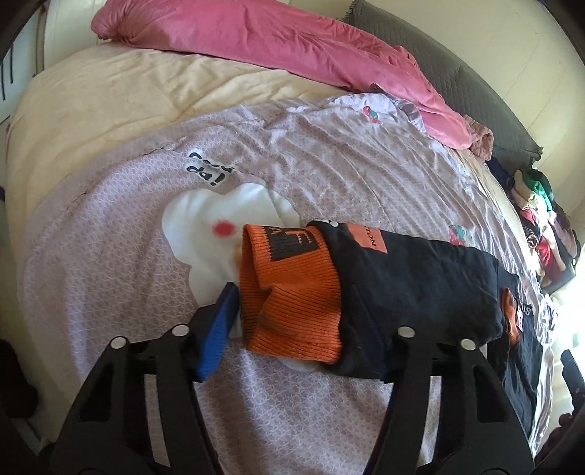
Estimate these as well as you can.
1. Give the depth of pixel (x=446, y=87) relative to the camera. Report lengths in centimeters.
122.6 centimeters
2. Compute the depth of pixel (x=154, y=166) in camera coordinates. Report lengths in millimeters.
144 millimeters
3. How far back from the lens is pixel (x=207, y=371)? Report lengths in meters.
0.063 meters
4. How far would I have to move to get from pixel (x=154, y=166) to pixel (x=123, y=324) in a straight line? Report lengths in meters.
0.116 meters
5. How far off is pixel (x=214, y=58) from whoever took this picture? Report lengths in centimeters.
35.7 centimeters
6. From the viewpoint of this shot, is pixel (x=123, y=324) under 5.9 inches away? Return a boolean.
true
